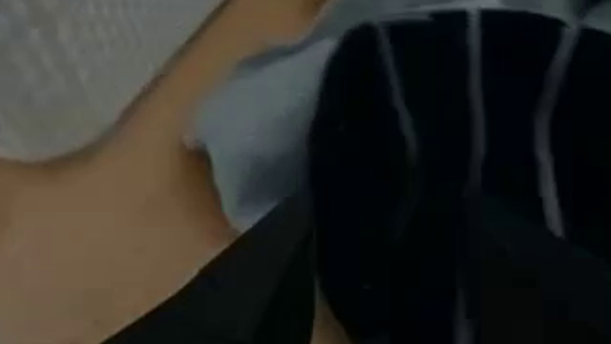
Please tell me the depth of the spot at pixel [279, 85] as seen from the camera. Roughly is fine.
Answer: Estimated at 15 centimeters.
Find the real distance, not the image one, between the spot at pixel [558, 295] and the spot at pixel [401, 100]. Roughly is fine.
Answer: Best guess: 7 centimeters.
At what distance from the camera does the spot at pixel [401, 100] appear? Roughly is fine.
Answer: The camera is 14 centimeters from the spot at pixel [401, 100].
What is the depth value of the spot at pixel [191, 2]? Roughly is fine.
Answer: Somewhere near 17 centimeters.
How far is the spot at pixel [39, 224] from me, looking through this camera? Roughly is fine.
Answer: It's 15 centimeters away.
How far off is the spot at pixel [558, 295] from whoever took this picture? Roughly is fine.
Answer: It's 7 centimeters away.
